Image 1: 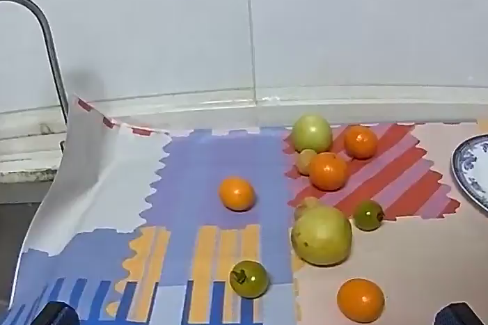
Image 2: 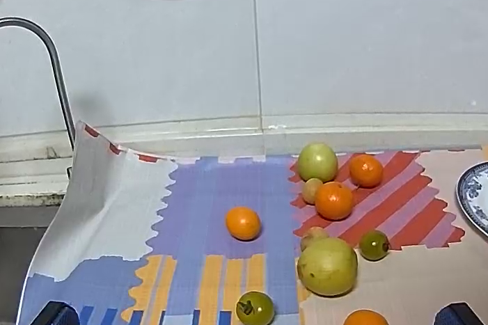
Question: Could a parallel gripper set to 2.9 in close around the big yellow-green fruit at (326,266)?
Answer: Yes.

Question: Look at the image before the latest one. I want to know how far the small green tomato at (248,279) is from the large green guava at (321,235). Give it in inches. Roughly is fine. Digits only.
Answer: 3

